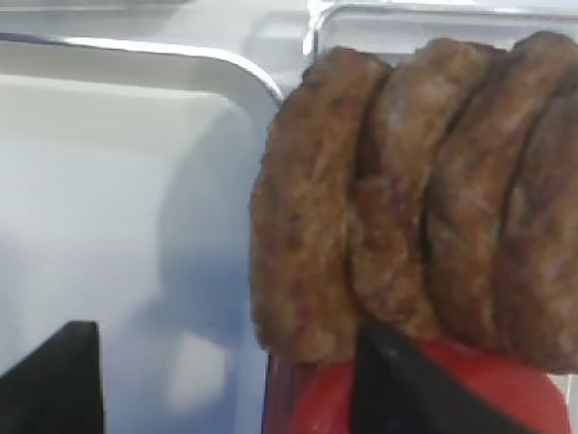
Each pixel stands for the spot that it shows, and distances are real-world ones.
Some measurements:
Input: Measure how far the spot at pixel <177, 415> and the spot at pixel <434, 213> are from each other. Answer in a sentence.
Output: The distance of the spot at pixel <177, 415> from the spot at pixel <434, 213> is about 124 mm.
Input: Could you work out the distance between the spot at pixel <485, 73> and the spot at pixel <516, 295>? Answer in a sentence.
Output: The Euclidean distance from the spot at pixel <485, 73> to the spot at pixel <516, 295> measures 56 mm.
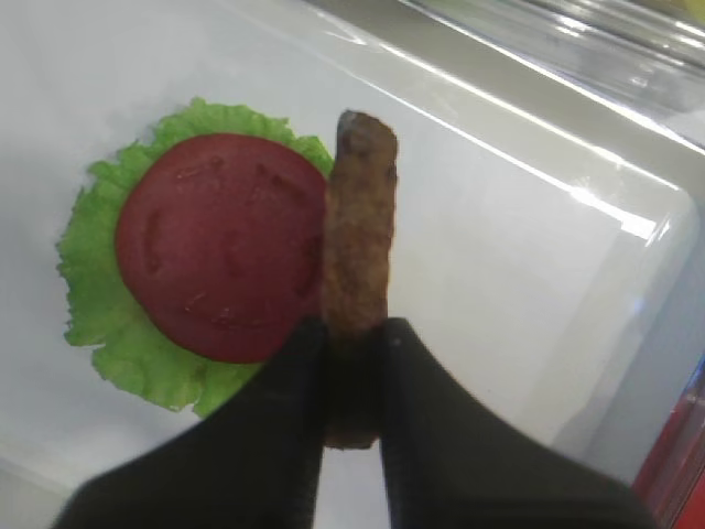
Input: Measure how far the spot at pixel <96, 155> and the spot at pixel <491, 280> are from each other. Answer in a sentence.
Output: The distance of the spot at pixel <96, 155> from the spot at pixel <491, 280> is about 174 mm.
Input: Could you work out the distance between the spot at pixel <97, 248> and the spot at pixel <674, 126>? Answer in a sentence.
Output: The Euclidean distance from the spot at pixel <97, 248> to the spot at pixel <674, 126> measures 238 mm.
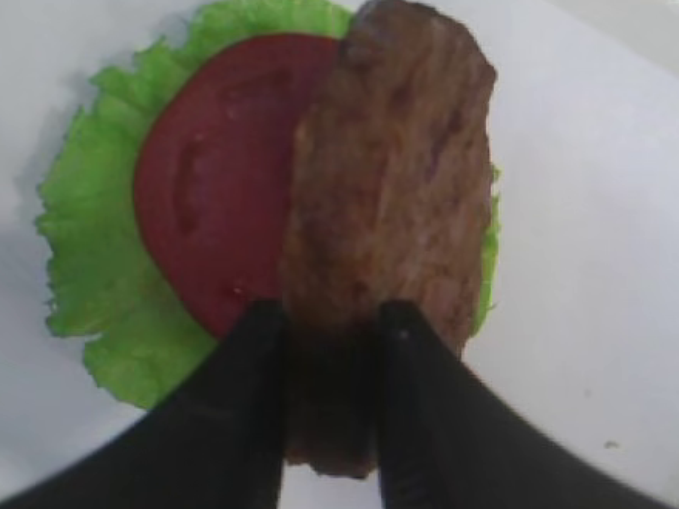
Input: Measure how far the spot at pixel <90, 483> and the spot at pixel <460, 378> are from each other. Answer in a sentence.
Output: The distance of the spot at pixel <90, 483> from the spot at pixel <460, 378> is about 44 mm.
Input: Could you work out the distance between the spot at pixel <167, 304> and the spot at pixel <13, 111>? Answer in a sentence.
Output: The Euclidean distance from the spot at pixel <167, 304> to the spot at pixel <13, 111> measures 71 mm.
